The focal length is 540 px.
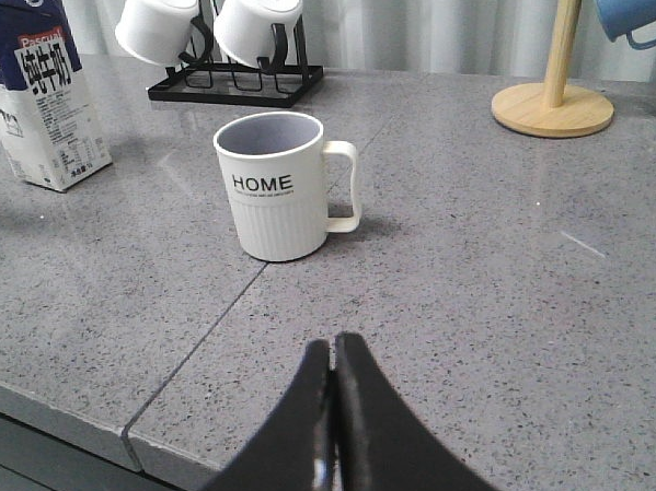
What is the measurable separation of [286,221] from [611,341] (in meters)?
0.23

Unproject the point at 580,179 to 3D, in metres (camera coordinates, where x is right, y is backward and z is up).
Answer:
(0.230, -0.494, 0.060)

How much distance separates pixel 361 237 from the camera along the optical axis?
448 millimetres

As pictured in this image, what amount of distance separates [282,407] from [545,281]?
1.127 ft

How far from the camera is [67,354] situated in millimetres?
367

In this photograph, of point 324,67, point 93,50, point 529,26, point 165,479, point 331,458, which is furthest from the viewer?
point 93,50

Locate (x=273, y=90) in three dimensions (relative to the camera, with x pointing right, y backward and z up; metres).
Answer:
(-0.075, -0.736, 0.214)

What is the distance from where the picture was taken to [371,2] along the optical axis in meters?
0.74

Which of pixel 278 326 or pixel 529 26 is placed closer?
pixel 278 326

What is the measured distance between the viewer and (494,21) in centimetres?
72.3

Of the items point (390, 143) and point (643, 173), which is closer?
point (643, 173)

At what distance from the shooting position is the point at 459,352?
34.1cm

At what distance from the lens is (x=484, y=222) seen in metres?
0.45

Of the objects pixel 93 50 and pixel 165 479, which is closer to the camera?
pixel 165 479

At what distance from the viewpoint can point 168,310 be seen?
39.5cm

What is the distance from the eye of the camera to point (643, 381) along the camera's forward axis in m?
0.31

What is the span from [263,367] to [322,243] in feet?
0.43

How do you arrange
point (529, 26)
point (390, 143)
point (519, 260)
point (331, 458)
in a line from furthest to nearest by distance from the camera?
point (529, 26) > point (390, 143) > point (519, 260) > point (331, 458)

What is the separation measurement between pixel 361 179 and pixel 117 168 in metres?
0.27

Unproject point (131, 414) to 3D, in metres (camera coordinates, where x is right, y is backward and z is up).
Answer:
(-0.115, -0.323, -0.100)

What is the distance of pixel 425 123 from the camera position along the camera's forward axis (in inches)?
24.45

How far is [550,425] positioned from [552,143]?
1.139 ft

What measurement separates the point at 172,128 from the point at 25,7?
221 millimetres
